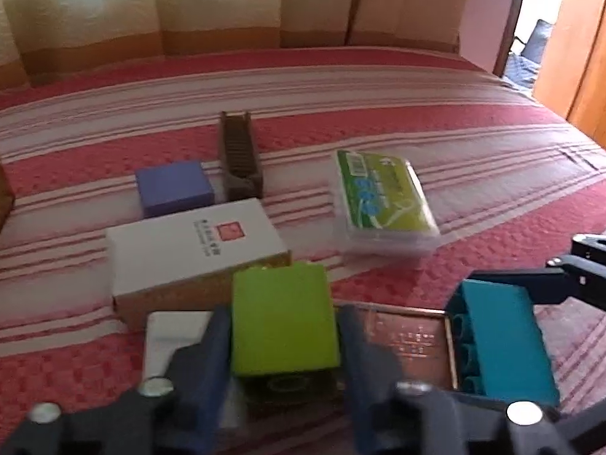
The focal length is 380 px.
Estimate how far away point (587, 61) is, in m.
1.019
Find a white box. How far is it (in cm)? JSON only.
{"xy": [176, 262], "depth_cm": 15.2}
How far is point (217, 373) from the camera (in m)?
0.088
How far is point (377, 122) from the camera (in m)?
0.327
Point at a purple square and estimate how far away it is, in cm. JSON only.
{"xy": [172, 187], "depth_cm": 19.8}
